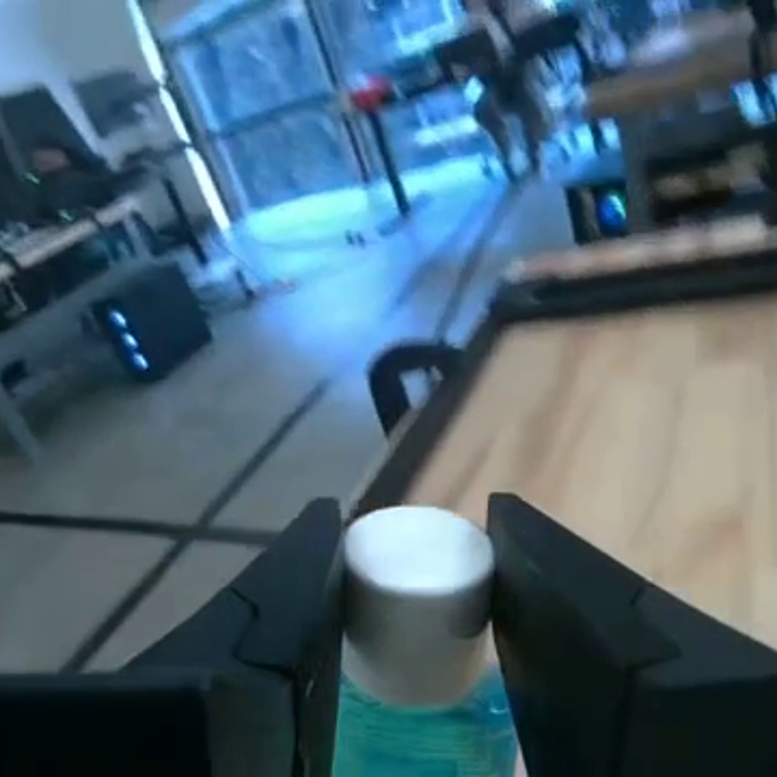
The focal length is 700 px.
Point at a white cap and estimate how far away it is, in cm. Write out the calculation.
Pixel: (419, 553)
Opposite edges: (417, 705), (420, 508)
Span in the image = √((420 - 417)² + (705 - 508)²) = 197 px
True span ≈ 2.6 cm
Depth = focal length × true span / span in the image = 700 × 2.6 / 197 = 9.2 cm
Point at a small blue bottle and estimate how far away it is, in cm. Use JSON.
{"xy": [396, 741], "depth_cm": 9.6}
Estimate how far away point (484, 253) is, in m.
3.526
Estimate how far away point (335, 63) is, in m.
4.790
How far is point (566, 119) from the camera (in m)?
4.020
